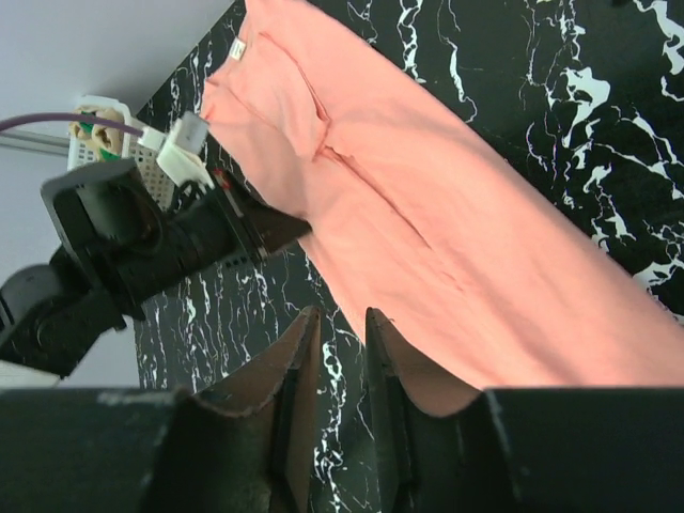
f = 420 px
1. Should the hand be moved left or right to match up with the pink cloth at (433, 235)?
right
2. What's the forward offset of the pink cloth from the fingertips along the tool axis? In mm, please.
roughly 174 mm
